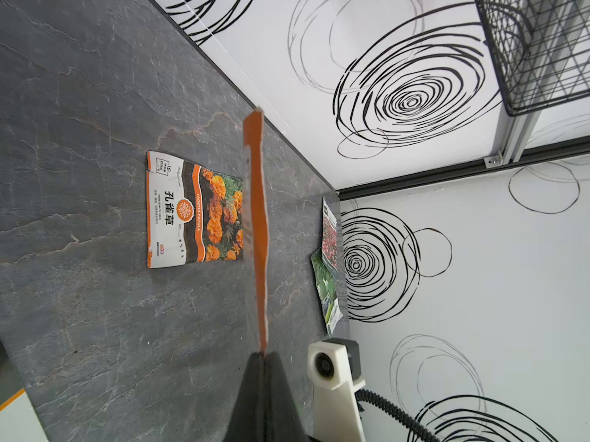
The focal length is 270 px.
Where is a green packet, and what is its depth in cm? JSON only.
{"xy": [324, 277], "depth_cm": 61.4}
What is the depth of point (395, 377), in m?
0.68
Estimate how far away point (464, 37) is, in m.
0.40
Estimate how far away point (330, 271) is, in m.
0.64
